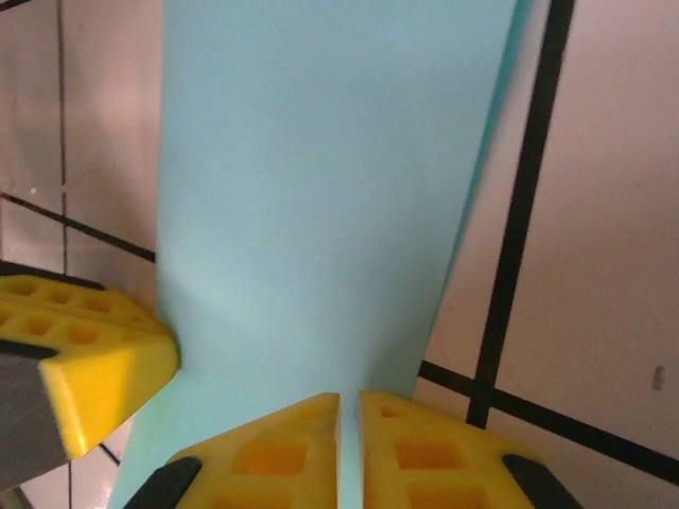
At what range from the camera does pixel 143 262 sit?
0.504ft

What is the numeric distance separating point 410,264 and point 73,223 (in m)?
0.170

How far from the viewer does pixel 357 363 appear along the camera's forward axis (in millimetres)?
98

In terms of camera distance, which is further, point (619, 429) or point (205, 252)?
point (205, 252)

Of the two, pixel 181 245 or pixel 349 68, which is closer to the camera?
pixel 349 68

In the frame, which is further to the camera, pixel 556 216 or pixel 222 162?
pixel 222 162

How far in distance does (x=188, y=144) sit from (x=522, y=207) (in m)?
0.101

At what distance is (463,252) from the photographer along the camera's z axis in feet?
0.262

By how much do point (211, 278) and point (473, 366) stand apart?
82 mm

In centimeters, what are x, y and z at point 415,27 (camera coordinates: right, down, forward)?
(1.5, -4.5, 8.1)

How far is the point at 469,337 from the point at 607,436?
0.027 m

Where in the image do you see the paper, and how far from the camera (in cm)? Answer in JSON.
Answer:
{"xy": [319, 191], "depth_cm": 9.9}

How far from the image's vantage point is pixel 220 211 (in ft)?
0.404

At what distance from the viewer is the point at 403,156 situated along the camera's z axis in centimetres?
8.5

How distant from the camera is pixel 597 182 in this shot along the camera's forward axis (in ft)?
0.214

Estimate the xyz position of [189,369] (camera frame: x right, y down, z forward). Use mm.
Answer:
(-51, 37, 141)

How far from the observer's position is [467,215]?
0.079 metres

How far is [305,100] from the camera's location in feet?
0.326
